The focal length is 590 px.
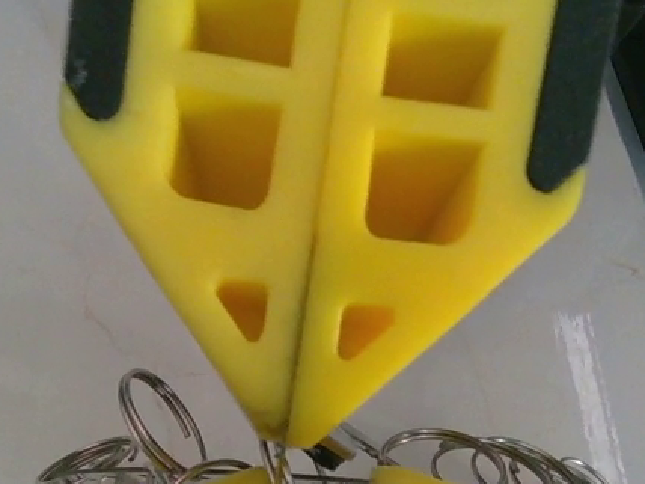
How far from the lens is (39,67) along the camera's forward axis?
36.5 cm

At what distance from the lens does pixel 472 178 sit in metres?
0.061

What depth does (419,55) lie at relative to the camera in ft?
0.206

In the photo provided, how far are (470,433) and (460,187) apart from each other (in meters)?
0.193

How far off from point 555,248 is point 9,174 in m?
0.285

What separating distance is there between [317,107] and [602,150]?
27.9 cm

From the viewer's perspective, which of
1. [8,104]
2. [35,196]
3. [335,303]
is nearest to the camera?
[335,303]

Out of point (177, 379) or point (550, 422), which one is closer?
point (550, 422)

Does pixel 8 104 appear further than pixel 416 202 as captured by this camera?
Yes

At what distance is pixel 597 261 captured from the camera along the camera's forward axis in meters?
0.267

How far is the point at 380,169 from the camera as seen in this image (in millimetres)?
64

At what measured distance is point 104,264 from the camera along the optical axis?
0.943ft

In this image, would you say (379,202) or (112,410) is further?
(112,410)

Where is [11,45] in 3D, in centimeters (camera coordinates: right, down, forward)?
(-19.7, -12.4, 37.8)

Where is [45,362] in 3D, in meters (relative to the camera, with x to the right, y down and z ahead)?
(-0.125, 0.055, 0.263)

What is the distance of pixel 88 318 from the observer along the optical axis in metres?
0.273

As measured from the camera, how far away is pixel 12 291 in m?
0.284

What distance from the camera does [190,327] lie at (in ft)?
0.198

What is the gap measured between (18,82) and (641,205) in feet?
1.155

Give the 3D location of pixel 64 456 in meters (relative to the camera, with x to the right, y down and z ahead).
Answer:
(-0.108, 0.089, 0.240)

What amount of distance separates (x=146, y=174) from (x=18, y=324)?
0.254 meters

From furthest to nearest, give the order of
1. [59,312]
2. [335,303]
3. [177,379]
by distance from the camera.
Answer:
[59,312] → [177,379] → [335,303]
